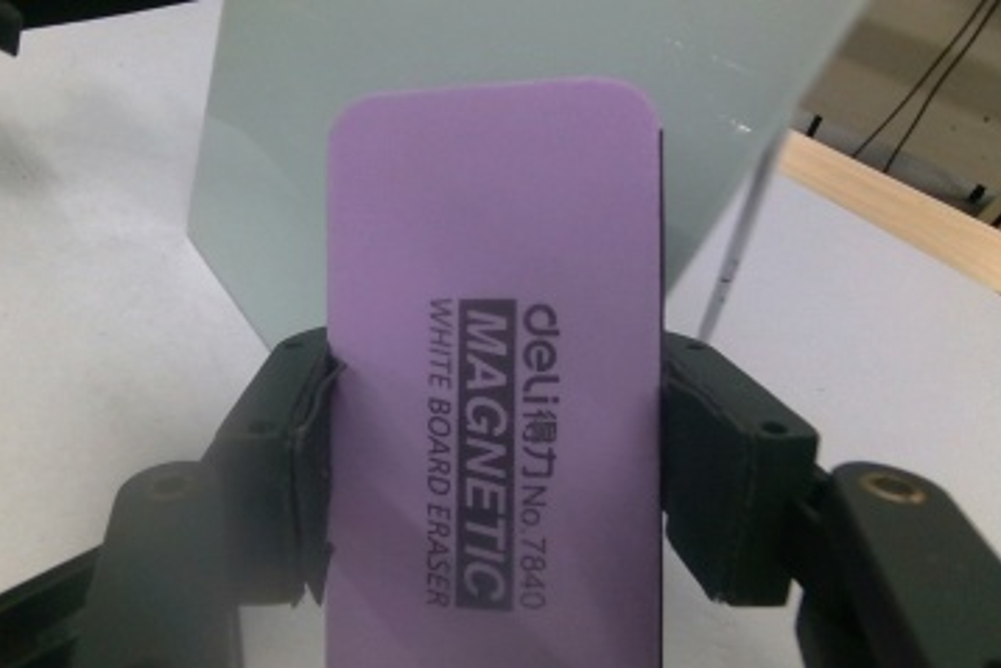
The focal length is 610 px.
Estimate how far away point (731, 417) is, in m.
0.070
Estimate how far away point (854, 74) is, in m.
1.303
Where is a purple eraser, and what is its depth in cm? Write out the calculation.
Position in the image: (493, 303)
Endpoints: (345, 374), (658, 374)
Size in the image = 658 - 345 = 313 px
Physical size ~ 4.2 cm
Distance = focal length * physical size / size in the image = 610 * 4.2 / 313 = 8.2 cm
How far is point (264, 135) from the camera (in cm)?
23.0
